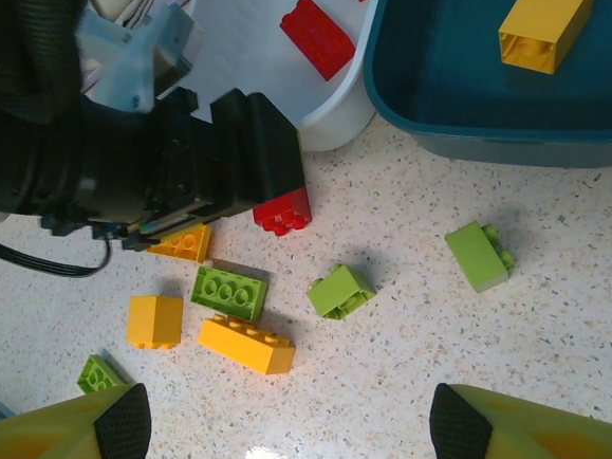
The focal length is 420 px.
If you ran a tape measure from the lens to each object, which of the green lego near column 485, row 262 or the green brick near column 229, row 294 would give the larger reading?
the green brick

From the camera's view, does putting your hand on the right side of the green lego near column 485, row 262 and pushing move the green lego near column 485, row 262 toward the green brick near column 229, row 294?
yes

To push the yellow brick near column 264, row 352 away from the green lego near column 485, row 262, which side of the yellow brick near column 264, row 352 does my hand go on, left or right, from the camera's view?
right

